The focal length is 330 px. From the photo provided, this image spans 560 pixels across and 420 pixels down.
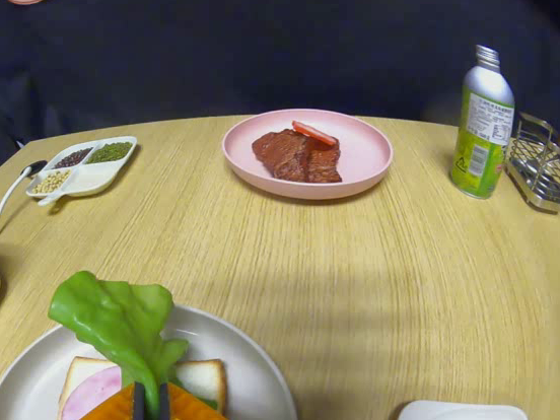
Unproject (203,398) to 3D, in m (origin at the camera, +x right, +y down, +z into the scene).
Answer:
(-0.035, 0.122, 0.158)

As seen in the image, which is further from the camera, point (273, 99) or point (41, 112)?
point (41, 112)

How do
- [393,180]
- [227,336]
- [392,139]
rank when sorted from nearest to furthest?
[227,336]
[393,180]
[392,139]

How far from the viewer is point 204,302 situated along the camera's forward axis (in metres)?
0.246

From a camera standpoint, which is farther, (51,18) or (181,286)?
(51,18)

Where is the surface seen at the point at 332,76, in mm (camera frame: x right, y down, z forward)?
(119, -281, 579)

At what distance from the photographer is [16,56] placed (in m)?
0.615

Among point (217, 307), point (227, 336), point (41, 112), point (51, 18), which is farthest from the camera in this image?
point (41, 112)

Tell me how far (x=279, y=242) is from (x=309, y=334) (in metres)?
0.106

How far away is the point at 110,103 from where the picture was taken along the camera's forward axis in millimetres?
712

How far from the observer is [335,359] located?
20.6cm

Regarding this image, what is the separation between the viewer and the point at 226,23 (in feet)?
1.755

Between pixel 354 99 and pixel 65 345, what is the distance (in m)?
0.623

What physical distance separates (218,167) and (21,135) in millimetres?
826

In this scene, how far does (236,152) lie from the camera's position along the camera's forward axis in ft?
1.393

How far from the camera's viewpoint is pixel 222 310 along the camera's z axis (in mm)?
240

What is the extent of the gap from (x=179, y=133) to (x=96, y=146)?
141 millimetres

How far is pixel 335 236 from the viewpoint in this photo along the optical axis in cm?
30.7

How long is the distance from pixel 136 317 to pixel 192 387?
0.216 ft

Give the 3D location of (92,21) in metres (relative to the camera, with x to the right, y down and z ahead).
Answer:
(-0.345, -0.502, 0.544)

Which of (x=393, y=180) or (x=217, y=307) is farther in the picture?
(x=393, y=180)

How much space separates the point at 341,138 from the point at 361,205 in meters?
0.149

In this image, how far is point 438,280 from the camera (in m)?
0.261
